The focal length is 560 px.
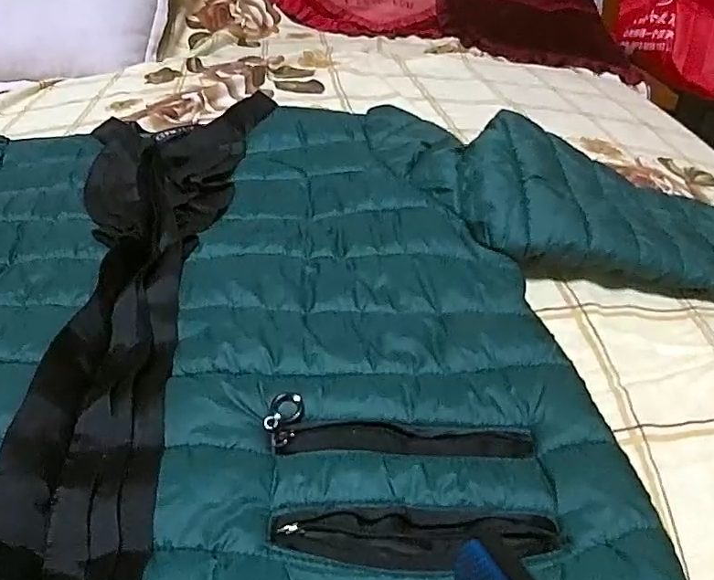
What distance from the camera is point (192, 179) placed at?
1.242 feet

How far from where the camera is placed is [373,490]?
202 millimetres

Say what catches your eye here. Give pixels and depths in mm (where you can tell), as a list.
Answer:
- red bag (676, 16)
- black strip (100, 444): 206 mm

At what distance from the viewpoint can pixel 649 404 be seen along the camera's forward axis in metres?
0.282

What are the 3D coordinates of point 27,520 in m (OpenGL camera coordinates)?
(-0.121, -0.085, -0.169)

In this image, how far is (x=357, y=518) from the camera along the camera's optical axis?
0.631 feet

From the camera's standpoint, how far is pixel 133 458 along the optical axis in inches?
7.87

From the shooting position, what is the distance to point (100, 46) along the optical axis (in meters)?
0.755

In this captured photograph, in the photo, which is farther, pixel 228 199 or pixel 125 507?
pixel 228 199

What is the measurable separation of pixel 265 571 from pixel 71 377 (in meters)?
0.128

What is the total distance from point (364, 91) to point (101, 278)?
0.449 m

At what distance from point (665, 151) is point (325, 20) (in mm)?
712

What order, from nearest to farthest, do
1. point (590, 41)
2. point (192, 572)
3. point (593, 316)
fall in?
point (192, 572) < point (593, 316) < point (590, 41)

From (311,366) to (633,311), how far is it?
231 millimetres

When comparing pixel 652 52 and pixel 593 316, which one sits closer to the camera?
pixel 593 316

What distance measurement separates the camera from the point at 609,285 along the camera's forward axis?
14.37 inches

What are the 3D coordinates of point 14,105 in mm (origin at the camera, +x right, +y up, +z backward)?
(-454, 278, -646)

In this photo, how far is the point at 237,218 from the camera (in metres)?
0.362
